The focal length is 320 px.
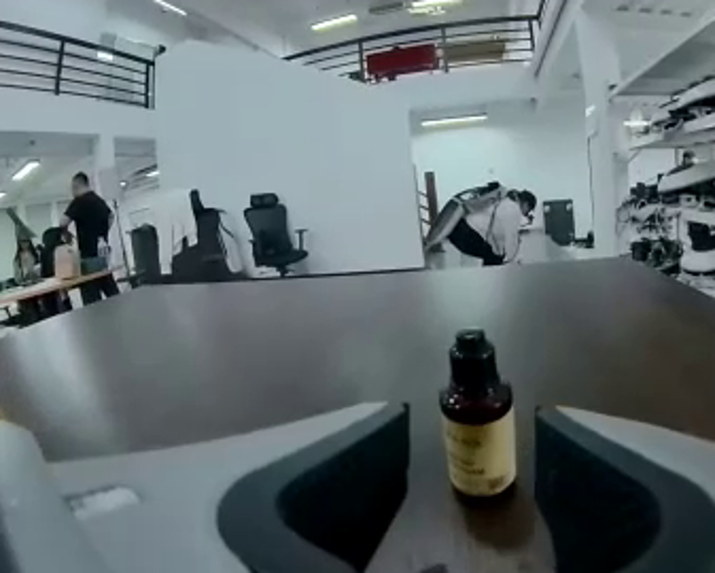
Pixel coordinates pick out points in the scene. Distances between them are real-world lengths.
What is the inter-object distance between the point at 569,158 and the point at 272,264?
501.6 centimetres

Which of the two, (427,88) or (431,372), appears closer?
(431,372)

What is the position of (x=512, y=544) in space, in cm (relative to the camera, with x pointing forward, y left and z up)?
(9.9, -5.1, -10.4)

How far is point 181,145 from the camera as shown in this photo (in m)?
4.233

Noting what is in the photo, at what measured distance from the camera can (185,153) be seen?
423.4 centimetres

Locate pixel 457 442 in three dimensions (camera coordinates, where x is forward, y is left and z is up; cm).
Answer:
(12.0, -3.6, -6.4)

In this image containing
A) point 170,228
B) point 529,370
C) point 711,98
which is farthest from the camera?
point 170,228

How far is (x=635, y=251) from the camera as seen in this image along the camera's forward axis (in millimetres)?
1602

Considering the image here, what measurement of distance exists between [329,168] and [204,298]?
129.51 inches

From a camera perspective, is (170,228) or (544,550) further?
(170,228)

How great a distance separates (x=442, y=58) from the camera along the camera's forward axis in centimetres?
415.7

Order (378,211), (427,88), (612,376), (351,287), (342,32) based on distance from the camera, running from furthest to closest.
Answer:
(342,32) → (427,88) → (378,211) → (351,287) → (612,376)

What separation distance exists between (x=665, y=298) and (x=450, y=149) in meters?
5.595

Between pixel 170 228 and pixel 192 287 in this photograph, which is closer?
pixel 192 287

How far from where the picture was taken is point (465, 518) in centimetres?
11.9

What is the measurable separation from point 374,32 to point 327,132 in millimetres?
5272

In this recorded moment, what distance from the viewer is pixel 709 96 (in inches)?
26.76

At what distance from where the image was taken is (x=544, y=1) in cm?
294.7

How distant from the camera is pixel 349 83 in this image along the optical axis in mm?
3345

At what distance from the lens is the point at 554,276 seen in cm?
41.5

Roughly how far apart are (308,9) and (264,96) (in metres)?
4.819

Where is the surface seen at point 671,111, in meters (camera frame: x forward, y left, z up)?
(0.892, -1.418, 0.839)

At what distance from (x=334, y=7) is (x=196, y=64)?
4.449 m
